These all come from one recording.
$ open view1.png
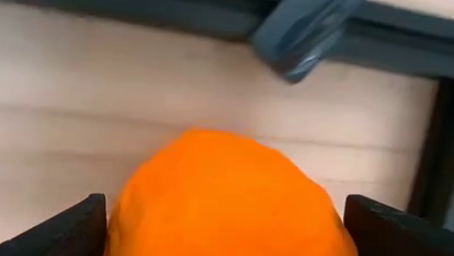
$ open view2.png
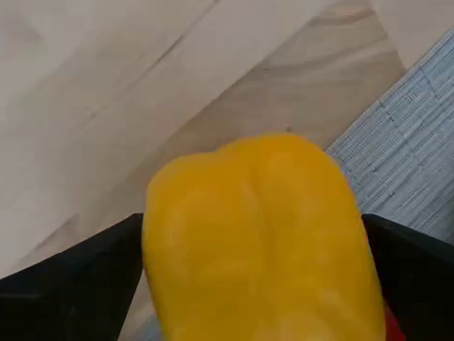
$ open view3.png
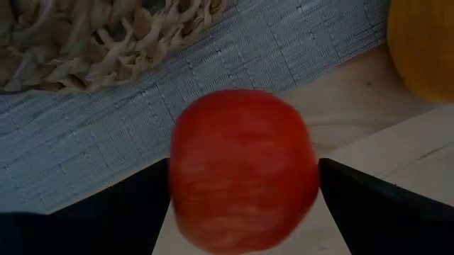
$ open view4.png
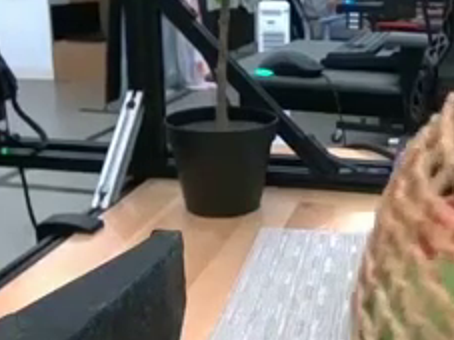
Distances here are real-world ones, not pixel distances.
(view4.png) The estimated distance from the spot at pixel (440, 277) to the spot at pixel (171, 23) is 54.4 centimetres.
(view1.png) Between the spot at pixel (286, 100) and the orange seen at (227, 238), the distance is 7.5 centimetres.
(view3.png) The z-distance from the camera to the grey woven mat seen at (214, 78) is 15.1 centimetres.
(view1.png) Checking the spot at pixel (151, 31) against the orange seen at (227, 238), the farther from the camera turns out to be the spot at pixel (151, 31).
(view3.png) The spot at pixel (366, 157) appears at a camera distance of 15.7 centimetres.
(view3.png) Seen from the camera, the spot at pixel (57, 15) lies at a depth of 7.2 centimetres.
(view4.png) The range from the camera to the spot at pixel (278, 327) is 47.8 centimetres.
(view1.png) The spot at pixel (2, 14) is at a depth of 11.4 centimetres.
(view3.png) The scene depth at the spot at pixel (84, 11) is 7.3 centimetres.
